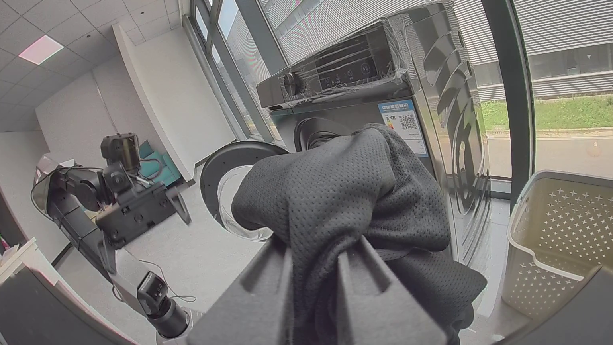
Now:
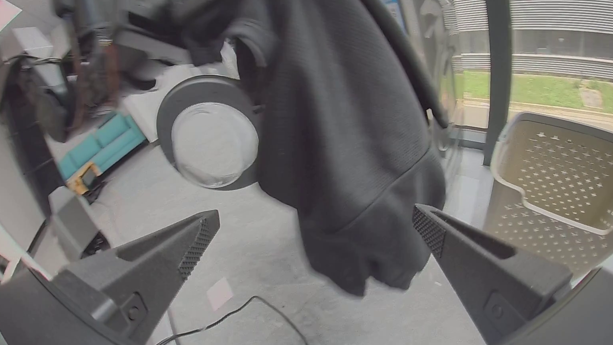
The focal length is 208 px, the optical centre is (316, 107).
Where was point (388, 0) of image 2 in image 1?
[406, 108]
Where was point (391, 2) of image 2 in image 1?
[408, 110]
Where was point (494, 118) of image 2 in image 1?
[517, 169]
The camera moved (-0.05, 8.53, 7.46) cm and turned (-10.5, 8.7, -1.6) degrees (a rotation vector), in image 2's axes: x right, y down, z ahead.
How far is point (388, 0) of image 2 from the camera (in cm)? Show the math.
In image 1: (406, 108)
Lens distortion: too large to triangulate
Estimated depth ≈ 24.0 cm
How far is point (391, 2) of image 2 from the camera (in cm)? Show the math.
In image 1: (408, 110)
Lens distortion: too large to triangulate
Estimated depth ≈ 24.0 cm
